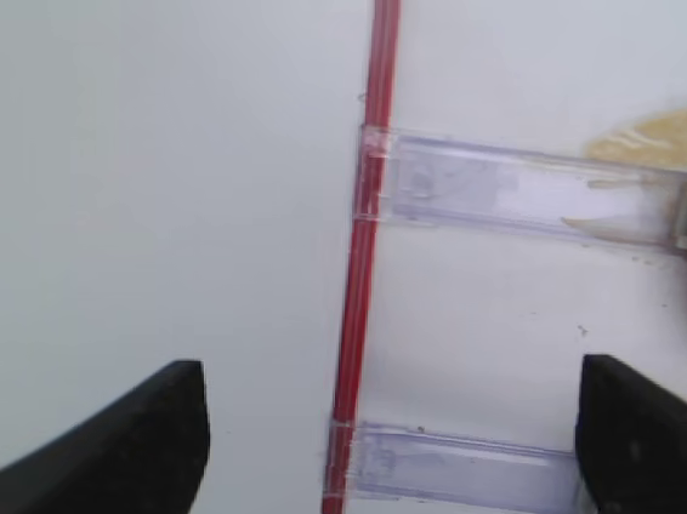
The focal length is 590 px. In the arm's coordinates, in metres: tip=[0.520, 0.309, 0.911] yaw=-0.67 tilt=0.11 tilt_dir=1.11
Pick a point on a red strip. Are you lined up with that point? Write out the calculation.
Red strip: pixel (386, 57)
Spot straight below the gripper: (396, 241)
Error right in the picture ≈ -0.003 m
Error up in the picture ≈ 0.075 m
Picture right, in the arm's axes = (cos(yaw), sin(yaw)) = (cos(-0.67), sin(-0.67)) = (0.784, -0.621)
Picture up, in the arm's axes = (-sin(yaw), cos(yaw)) = (0.621, 0.784)
Move = error right × picture right + error up × picture up = -0.003 × (0.784, -0.621) + 0.075 × (0.621, 0.784) = (0.044, 0.061) m
Target = tip + move = (0.520, 0.309) + (0.044, 0.061) = (0.564, 0.370) m
Length of the move = √(0.044² + 0.061²) = 0.075 m
Lined up (within 0.02 m)? 0.075 ≥ 0.02, so no
